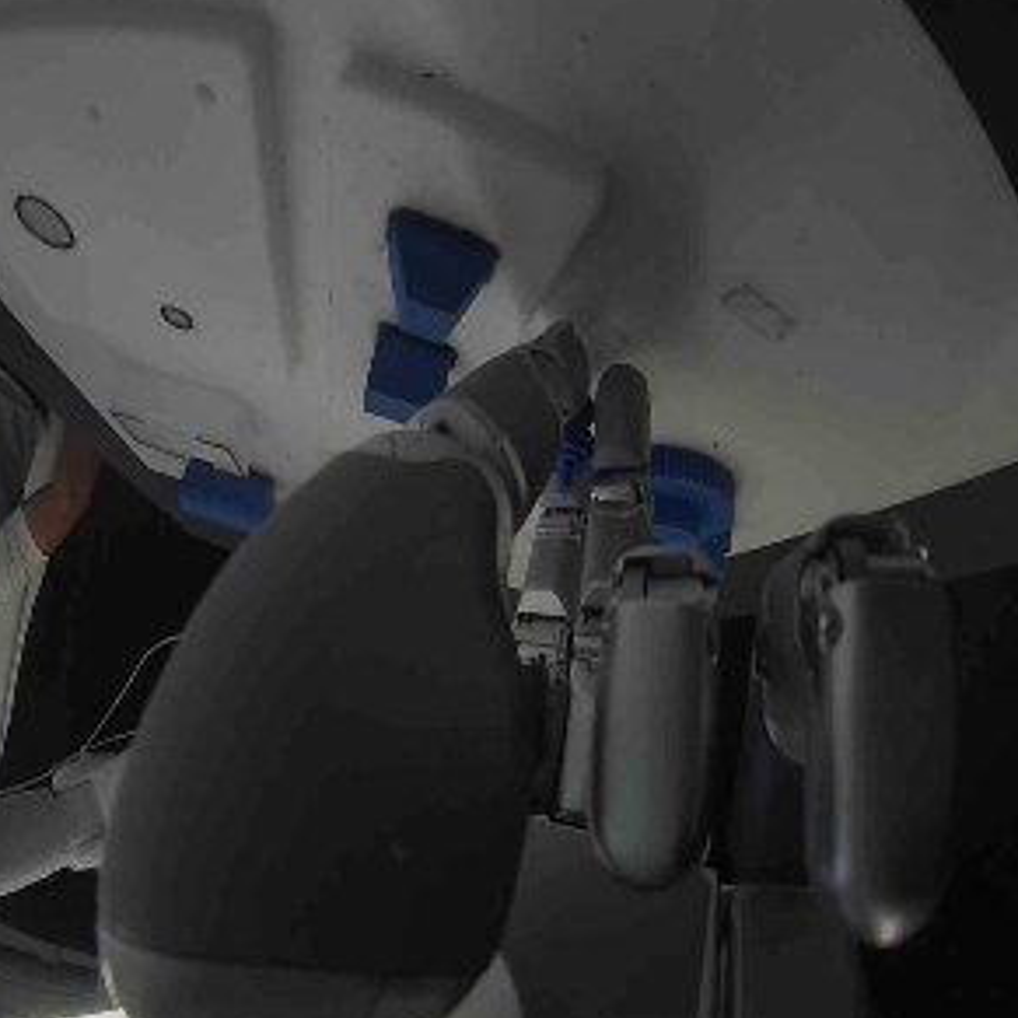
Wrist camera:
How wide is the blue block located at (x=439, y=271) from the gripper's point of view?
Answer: 1.7 cm
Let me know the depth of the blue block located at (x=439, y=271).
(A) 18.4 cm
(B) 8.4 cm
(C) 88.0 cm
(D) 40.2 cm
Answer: (B) 8.4 cm
